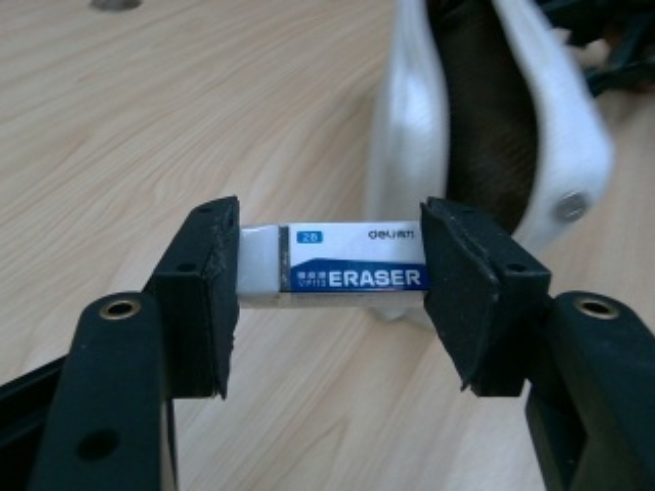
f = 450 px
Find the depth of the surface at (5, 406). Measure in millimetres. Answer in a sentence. It's about 62 mm away.
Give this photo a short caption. Gripper holding a small item
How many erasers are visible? One
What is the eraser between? The eraser is between the two black gripper jaws.
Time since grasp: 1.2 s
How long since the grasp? 1.2 s
